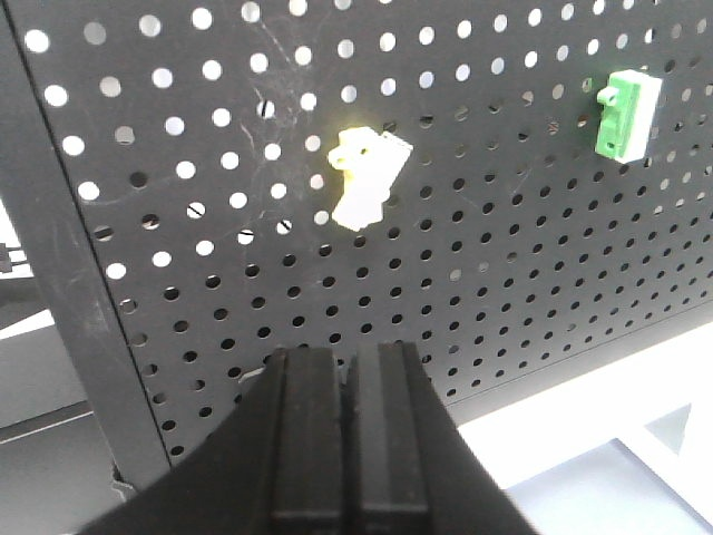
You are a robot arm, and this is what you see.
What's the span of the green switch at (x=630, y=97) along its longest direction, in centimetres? Around 3.8 cm
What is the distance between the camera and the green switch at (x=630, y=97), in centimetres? Around 23.3 cm
